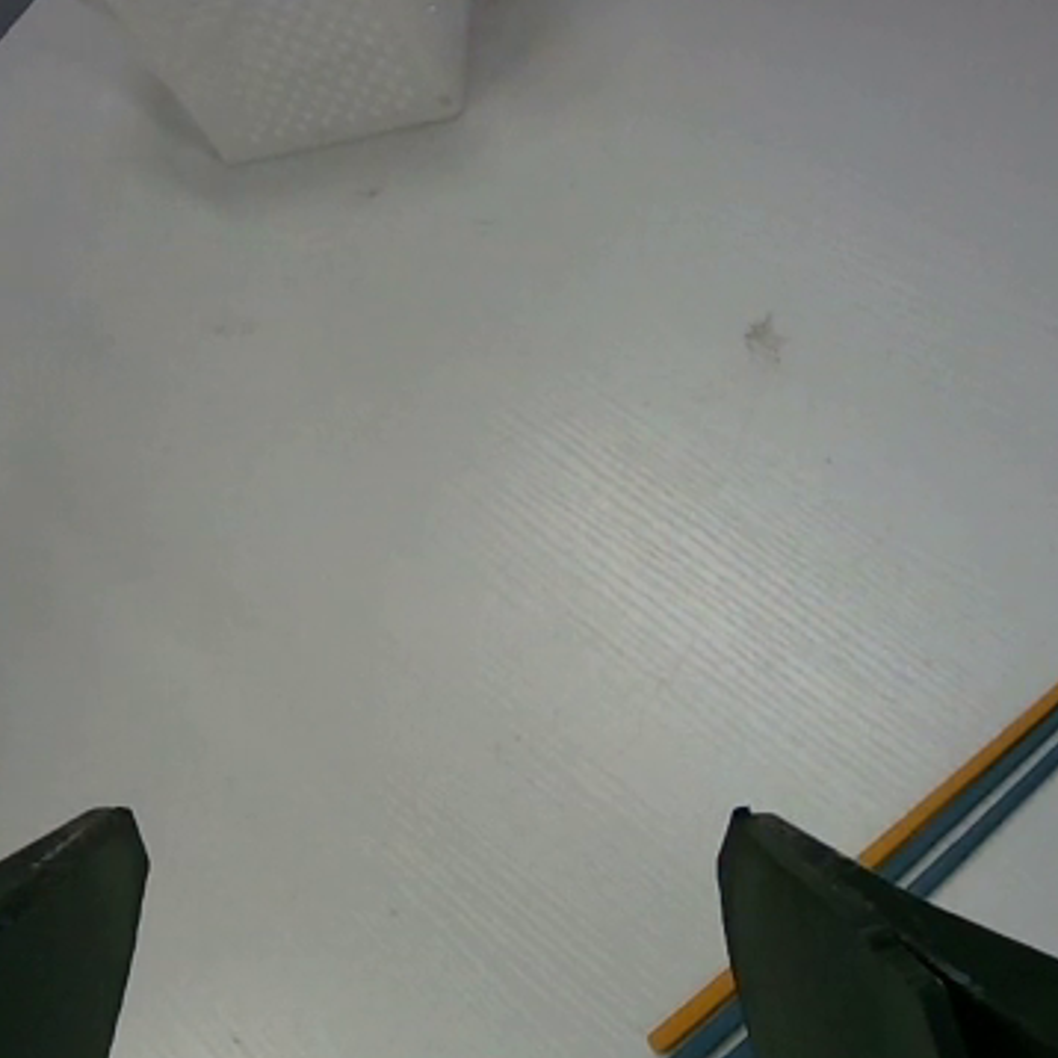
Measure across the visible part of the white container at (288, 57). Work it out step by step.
True size: about 13.7 cm
Opposite edges: (140, 65), (465, 65)
Size in the image = 465 - 140 = 325 px
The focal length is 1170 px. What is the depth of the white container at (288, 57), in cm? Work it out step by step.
Distance = focal length * true size / size in the image = 1170 * 13.7 / 325 = 49.3 cm
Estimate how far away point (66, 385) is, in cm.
53.9
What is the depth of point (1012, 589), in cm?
36.4
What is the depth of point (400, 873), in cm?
40.7
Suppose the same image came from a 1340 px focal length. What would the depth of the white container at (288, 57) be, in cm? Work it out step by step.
Distance = focal length * true size / size in the image = 1340 * 13.7 / 325 = 56.5 cm
